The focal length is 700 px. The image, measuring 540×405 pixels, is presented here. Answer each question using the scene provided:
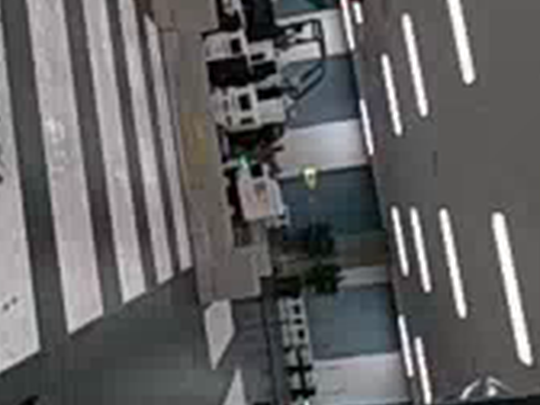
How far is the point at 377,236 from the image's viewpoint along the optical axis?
1514.0cm

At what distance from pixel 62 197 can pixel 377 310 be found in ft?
41.23

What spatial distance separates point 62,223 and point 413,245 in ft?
28.96

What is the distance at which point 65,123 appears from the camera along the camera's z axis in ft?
11.16

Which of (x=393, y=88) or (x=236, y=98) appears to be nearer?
(x=236, y=98)

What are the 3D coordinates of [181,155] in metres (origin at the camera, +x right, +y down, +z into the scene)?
(-0.864, -0.454, 6.697)

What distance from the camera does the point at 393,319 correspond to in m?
15.15

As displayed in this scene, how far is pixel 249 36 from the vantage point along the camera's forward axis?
397.24 inches

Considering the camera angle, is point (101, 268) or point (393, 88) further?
point (393, 88)

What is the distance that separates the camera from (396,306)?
49.793 ft

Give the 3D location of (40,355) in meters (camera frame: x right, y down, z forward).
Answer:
(-0.909, 0.605, 2.713)

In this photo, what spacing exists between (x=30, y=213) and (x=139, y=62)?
2826 mm

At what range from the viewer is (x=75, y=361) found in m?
3.09

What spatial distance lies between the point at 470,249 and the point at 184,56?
356.8 centimetres

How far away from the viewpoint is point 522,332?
6254 millimetres

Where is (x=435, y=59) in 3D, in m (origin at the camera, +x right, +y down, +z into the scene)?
(1.714, -1.532, 7.654)

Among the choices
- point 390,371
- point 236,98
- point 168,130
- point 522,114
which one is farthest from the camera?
point 390,371

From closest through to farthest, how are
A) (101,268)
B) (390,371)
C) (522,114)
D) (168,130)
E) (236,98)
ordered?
(101,268)
(522,114)
(168,130)
(236,98)
(390,371)

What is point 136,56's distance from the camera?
5293mm

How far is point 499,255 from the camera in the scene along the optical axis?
21.421ft

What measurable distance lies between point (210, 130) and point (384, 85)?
4556mm

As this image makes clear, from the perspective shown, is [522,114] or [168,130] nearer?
[522,114]

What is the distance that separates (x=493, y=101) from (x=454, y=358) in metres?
4.59
